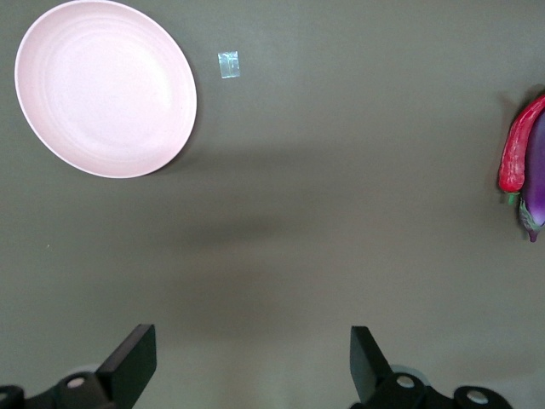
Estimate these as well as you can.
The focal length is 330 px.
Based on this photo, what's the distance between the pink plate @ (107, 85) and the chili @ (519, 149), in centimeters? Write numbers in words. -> fifty-eight centimetres
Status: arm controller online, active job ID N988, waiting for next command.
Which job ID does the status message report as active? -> The active job ID is N988.
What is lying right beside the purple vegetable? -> A red chili is lying next to it.
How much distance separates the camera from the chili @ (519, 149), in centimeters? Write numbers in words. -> forty-nine centimetres
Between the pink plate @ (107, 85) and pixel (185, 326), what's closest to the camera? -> the pink plate @ (107, 85)
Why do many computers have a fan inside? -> The fan moves air to keep the parts from overheating.
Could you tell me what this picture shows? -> A pale pink plate, a small piece of shiny tape, a red chili and a purple eggplant lie on a plain grey-green surface, with two black gripper fingers at the bottom edge.
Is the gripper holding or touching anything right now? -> No, nothing.
